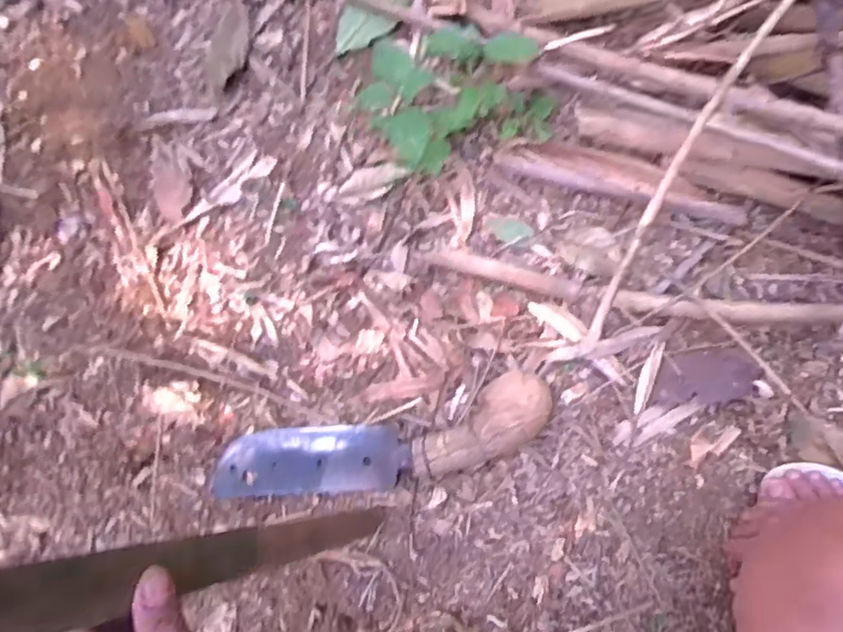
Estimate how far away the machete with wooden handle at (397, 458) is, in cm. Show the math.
Opposite edges: (211, 488), (552, 404)
Physical size ~ 37.9 cm
Apparent size = sqrt((552 - 211)**2 + (488 - 404)**2) = 351 px
Focal length ~ 630 px
Distance from the camera = focal length * physical size / apparent size = 630 * 37.9 / 351 = 68.0 cm
